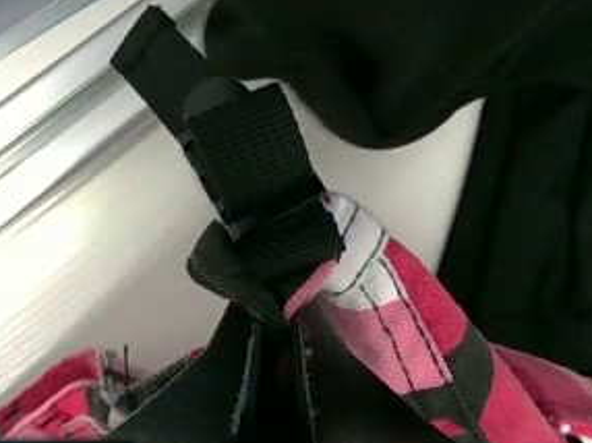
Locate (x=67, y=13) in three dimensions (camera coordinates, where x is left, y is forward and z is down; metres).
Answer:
(0.100, 0.354, -0.091)

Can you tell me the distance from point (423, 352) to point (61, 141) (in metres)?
0.209

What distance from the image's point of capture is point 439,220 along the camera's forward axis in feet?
1.191

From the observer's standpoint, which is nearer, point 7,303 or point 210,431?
point 210,431

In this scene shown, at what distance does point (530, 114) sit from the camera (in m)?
0.355

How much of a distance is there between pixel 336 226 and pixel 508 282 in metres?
0.243

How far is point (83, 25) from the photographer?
350mm

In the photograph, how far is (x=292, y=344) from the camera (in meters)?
0.120

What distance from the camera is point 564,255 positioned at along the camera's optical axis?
0.351 m

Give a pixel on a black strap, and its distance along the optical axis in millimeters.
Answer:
(247, 174), 118 millimeters

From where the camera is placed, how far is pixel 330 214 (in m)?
0.124

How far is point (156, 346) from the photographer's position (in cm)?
34.8

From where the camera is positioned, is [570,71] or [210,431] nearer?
[210,431]

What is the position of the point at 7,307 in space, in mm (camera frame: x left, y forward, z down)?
(122, 342, 36)

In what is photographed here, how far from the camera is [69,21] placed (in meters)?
0.351

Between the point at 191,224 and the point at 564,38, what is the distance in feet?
0.572
